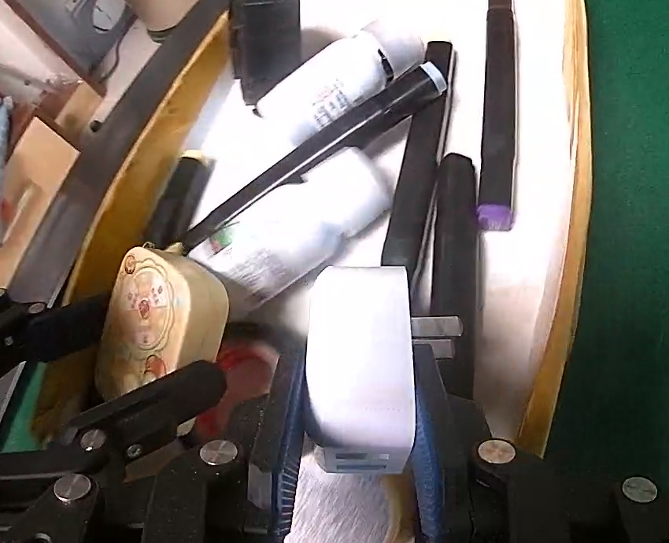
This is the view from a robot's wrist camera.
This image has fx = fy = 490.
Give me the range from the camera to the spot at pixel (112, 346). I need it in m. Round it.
About 0.16 m.
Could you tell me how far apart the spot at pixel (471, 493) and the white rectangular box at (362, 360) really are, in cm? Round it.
About 4 cm.
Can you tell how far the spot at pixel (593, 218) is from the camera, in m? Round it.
About 0.17 m.
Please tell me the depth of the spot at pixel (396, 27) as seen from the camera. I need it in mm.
About 203 mm.
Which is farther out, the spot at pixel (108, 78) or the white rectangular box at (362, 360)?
The spot at pixel (108, 78).
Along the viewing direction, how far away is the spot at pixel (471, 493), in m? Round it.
About 0.08 m.
